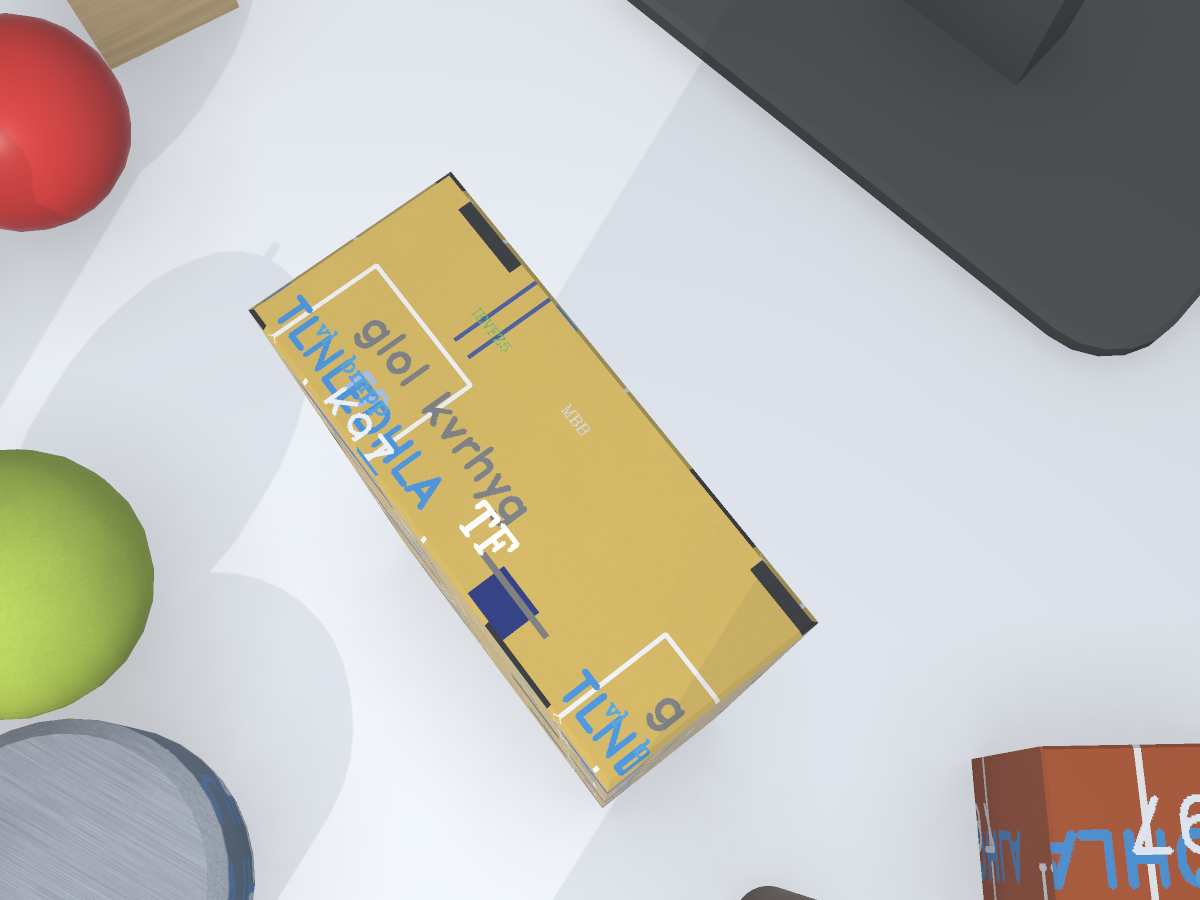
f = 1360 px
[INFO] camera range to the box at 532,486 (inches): 8
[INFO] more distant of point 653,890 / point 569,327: point 653,890
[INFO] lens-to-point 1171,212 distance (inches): 16
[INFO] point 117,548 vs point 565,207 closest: point 117,548
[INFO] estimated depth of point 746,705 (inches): 15
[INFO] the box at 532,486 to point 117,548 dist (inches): 7
